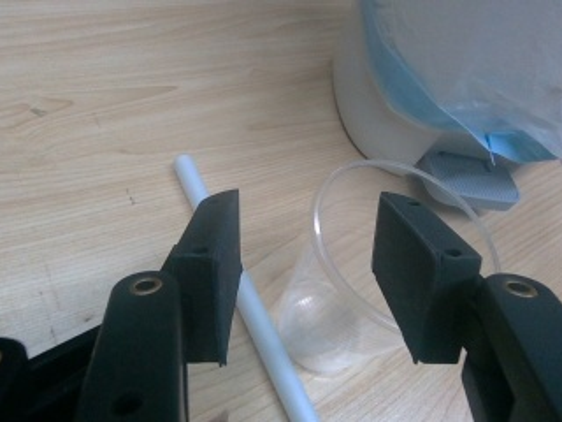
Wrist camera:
[INFO] spatial distance pixel (x=432, y=30) to the straw at (x=195, y=180): 15.1 cm
[INFO] farther from camera (the straw at (x=195, y=180) vs pixel (x=497, y=389)): The straw at (x=195, y=180)
[INFO] nearer to lens (pixel (x=34, y=190) / pixel (x=306, y=180)): Pixel (x=34, y=190)
